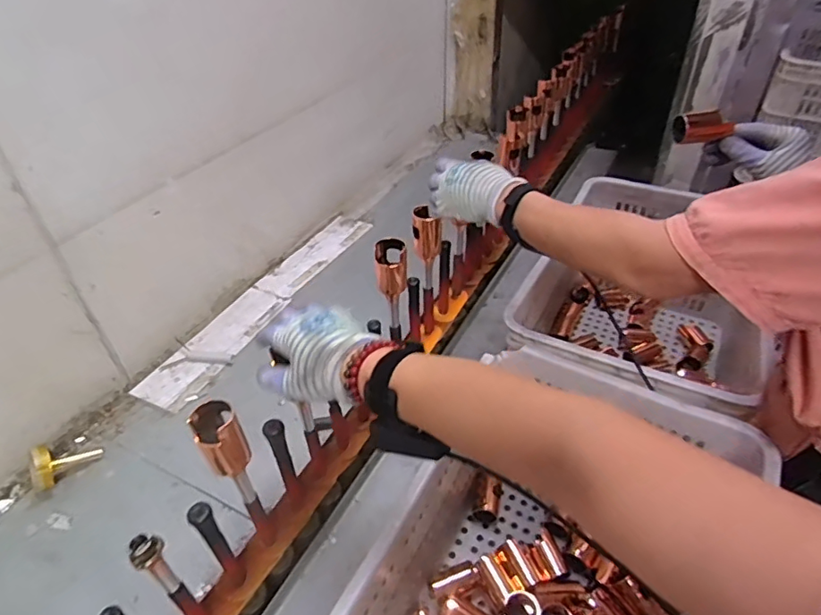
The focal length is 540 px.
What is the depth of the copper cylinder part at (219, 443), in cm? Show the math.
Edges: (204, 403), (237, 475)
Actual span ≈ 7.7 cm
Span in the image = √((237 − 204)² + (475 − 403)²) = 79 px
Distance = focal length × actual span / span in the image = 540 × 7.7 / 79 = 52.6 cm
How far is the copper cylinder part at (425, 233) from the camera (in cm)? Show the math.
Edges: (425, 204), (425, 262)
Actual span ≈ 8.6 cm
Span in the image = 262 − 204 = 58 px
Distance = focal length × actual span / span in the image = 540 × 8.6 / 58 = 80.1 cm
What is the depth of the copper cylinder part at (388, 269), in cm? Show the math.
Edges: (390, 238), (390, 299)
Actual span ≈ 8.2 cm
Span in the image = 299 − 238 = 61 px
Distance = focal length × actual span / span in the image = 540 × 8.2 / 61 = 72.6 cm
